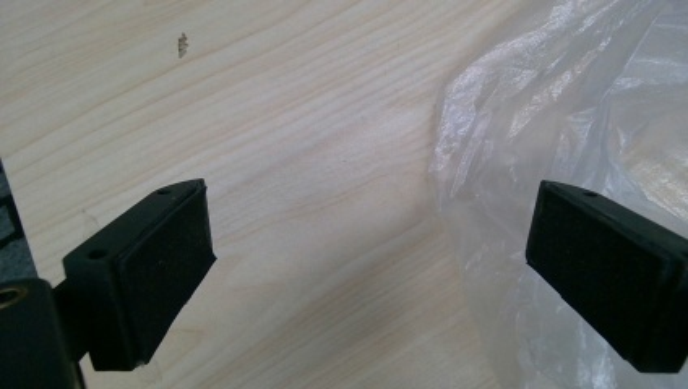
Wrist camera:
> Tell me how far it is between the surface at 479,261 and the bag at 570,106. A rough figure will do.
~93mm.
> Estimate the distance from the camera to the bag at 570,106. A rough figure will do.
~175mm.
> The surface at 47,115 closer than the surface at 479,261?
No.
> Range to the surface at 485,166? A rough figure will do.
~170mm.
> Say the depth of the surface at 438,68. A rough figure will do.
~185mm.
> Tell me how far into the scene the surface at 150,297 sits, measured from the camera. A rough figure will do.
~67mm.
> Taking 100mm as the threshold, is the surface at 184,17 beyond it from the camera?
Yes.
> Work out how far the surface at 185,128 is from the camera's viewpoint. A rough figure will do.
~183mm.
